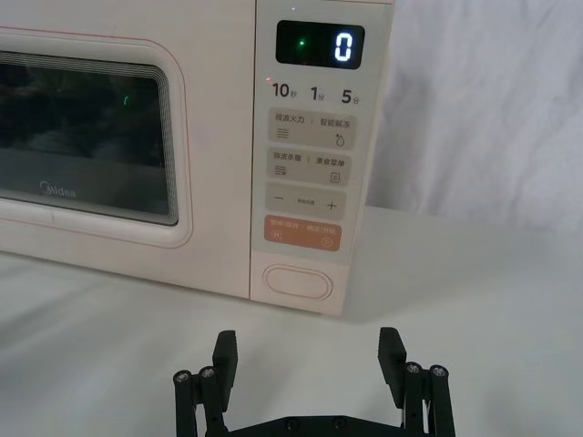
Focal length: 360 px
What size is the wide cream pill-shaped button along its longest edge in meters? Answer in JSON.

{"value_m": 0.058}

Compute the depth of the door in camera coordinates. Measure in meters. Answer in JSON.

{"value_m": 0.279}

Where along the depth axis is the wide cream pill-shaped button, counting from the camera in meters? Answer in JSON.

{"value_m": 0.294}

